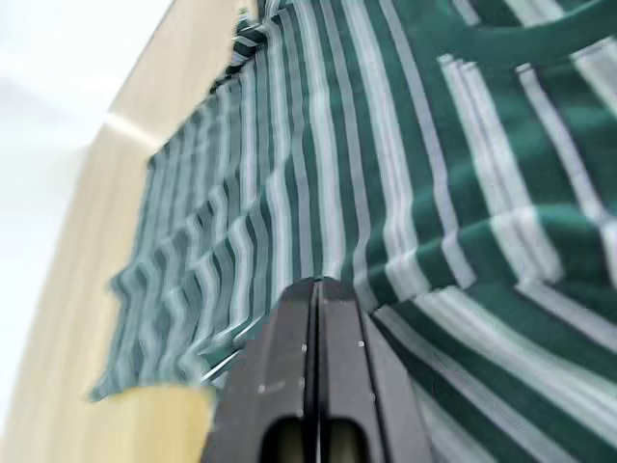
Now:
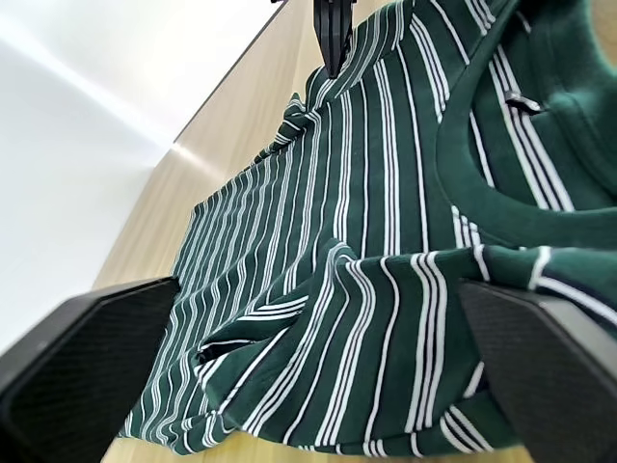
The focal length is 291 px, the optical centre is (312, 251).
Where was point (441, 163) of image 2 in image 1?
[423, 21]
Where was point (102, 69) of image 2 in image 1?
[13, 37]
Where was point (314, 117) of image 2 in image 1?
[270, 27]
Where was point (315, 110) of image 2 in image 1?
[270, 19]
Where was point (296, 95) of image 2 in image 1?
[244, 10]
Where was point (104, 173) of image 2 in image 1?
[33, 154]
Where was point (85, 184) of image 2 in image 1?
[13, 169]
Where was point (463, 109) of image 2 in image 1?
out of view
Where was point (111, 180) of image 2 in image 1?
[42, 162]
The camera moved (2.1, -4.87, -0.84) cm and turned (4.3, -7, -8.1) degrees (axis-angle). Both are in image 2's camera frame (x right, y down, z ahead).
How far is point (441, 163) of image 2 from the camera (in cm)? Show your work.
Match in image 1: (423, 21)
Lens distortion: small
Corrected for the turn = (423, 21) rotated by (-4.3, 7, 8.1) degrees = (489, 62)
Disparity in y = 62 - 163 = -101 px
Pixels from centre = 62 - 251 = -189 px
Depth = (focal length × move down - pixels from centre × move ahead) / disparity = (291 × (-4.87) - (-189) × (-0.84)) / (-101) = (-1417.17 - 158.76) / (-101) = -1575.93 / (-101) = 15.6 cm
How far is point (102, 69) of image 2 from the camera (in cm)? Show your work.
Match in image 1: (13, 37)
Lens distortion: too large to triangulate
Estimated depth ≈ 76.6 cm
